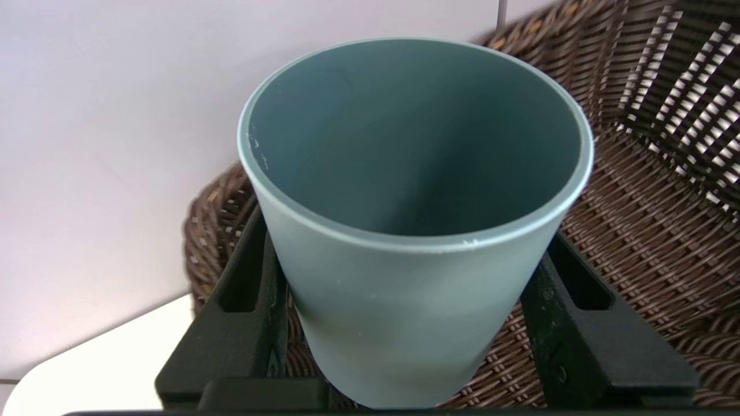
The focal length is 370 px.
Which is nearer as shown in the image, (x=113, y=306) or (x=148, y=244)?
(x=148, y=244)

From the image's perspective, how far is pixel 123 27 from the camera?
0.121 metres

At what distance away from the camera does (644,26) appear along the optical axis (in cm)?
20.0

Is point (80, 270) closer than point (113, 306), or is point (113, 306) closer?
point (80, 270)

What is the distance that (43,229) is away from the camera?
176 mm

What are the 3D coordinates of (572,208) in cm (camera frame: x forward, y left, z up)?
(23.1, -12.7, 0.1)

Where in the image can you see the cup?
(416, 277)

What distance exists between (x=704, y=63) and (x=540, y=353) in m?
0.208

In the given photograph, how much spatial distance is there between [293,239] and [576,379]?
6.5 centimetres

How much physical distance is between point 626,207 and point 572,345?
187mm

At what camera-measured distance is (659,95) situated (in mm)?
224

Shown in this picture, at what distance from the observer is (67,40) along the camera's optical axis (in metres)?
0.119

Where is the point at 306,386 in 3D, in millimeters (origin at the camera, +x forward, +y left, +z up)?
(64, 11, -30)

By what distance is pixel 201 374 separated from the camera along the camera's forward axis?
6.8 cm

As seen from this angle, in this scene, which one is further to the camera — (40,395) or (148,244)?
(40,395)

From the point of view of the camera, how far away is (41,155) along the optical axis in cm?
14.6

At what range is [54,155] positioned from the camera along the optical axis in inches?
5.83
